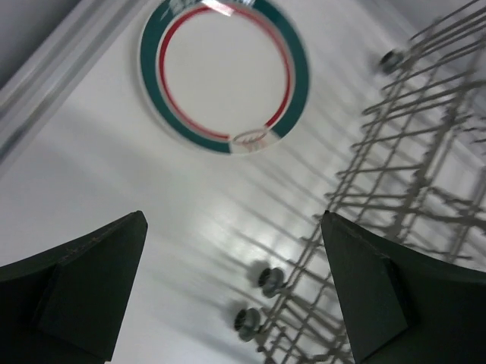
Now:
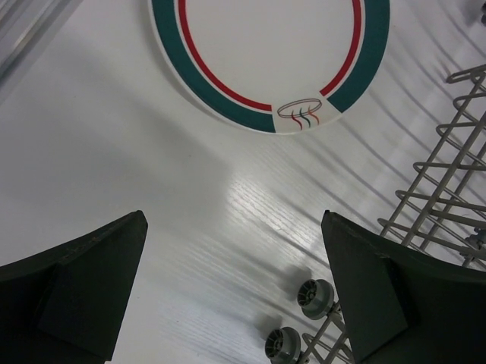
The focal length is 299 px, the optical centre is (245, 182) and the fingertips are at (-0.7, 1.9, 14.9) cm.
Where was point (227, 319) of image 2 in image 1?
[204, 306]
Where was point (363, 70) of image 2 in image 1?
[295, 108]
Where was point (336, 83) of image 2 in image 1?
[276, 118]
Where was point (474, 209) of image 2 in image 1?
[387, 200]
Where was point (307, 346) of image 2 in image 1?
[266, 318]
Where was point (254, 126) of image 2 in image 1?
[216, 150]
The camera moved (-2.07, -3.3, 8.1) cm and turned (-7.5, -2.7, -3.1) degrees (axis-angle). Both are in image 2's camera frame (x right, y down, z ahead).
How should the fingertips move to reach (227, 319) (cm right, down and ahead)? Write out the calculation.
Same point in image 1: (204, 306)
Lens distortion: small
Corrected for the turn = (204, 306) rotated by (7.5, 2.7, 3.1) degrees = (214, 260)
Parallax in y = 260 - 319 = -59 px
Pixels from centre = 260 - 182 = 78 px
Depth = (focal length × move down - pixels from centre × move ahead) / parallax = (299 × (-3.3) - 78 × 8.1) / (-59) = (-986.7 - 631.8) / (-59) = -1618.5 / (-59) = 27.4 cm
Right of the camera ≈ -1.7 cm
Down from the camera ≈ 12.8 cm
Offset = (right, down, depth) - fingertips = (-1.7, 12.8, 27.4) - (-0.7, 1.9, 14.9) = (-1.0, 10.9, 12.5) cm
Between the fingers? no
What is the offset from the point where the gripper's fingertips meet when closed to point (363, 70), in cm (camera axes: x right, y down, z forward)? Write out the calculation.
Same point in image 1: (295, 108)
Lens distortion: small
Corrected for the turn = (295, 108) rotated by (7.5, 2.7, 3.1) degrees = (317, 67)
Parallax in x = 317 - 363 = -46 px
Pixels from centre = 317 - 245 = 72 px
Depth = (focal length × move right - pixels from centre × move ahead) / parallax = (299 × (-2.07) - 72 × 8.1) / (-46) = (-618.93 - 583.2) / (-46) = -1202.13 / (-46) = 26.1 cm
Right of the camera ≈ 10.4 cm
Down from the camera ≈ -9.9 cm
Offset = (right, down, depth) - fingertips = (10.4, -9.9, 26.1) - (-0.7, 1.9, 14.9) = (11.1, -11.8, 11.2) cm
Between the fingers? no
